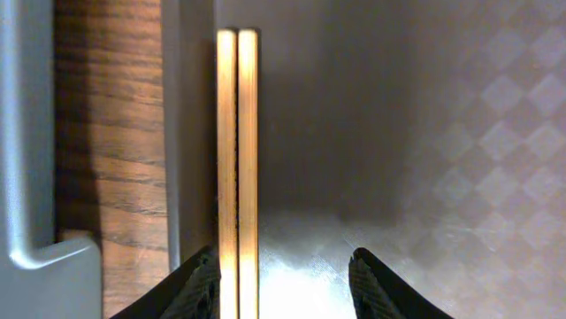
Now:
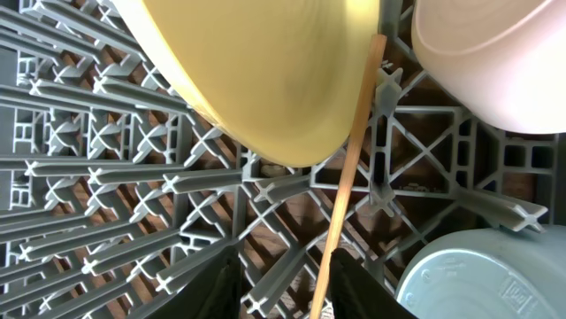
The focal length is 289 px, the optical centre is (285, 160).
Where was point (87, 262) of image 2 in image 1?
out of view
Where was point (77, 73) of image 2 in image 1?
out of view
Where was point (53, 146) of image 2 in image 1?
out of view
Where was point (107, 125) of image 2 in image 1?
out of view
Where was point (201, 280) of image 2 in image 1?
on the gripper
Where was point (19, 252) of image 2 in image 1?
out of view
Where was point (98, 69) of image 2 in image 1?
out of view
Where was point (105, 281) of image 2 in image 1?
out of view
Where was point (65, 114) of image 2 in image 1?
out of view
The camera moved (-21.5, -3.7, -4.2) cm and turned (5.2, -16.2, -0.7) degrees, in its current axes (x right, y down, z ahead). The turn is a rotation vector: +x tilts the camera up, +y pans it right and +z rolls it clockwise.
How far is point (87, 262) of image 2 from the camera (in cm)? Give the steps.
In image 1: out of view, so can't triangulate
Depth ~ 16.4 cm
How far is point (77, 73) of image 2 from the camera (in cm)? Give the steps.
In image 1: out of view, so can't triangulate
Depth ~ 27.0 cm
